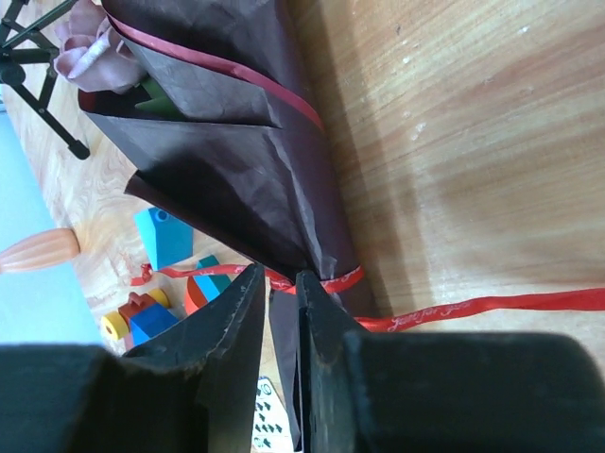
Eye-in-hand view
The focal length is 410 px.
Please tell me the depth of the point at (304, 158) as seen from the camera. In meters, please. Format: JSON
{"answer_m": 0.156}
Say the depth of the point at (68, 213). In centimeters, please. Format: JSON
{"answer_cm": 65.5}
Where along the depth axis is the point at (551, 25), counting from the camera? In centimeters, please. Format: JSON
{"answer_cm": 11.1}
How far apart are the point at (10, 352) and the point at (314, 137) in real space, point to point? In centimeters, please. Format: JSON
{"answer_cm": 13.5}
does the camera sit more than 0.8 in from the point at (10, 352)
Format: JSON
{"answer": true}
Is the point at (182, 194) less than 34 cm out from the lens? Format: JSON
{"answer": true}
